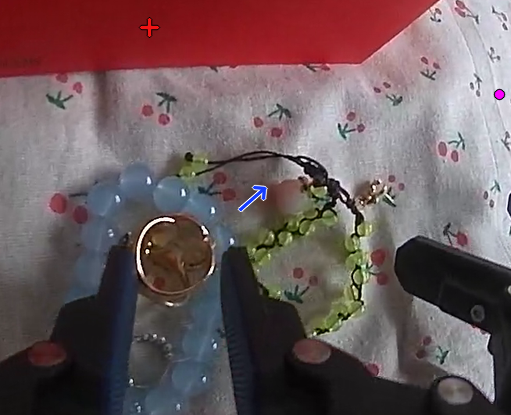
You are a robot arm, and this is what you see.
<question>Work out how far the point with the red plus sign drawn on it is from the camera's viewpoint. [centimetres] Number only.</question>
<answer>12.7</answer>
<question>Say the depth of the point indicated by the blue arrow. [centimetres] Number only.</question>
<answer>16.2</answer>
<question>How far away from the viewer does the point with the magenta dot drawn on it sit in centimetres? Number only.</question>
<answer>22.6</answer>
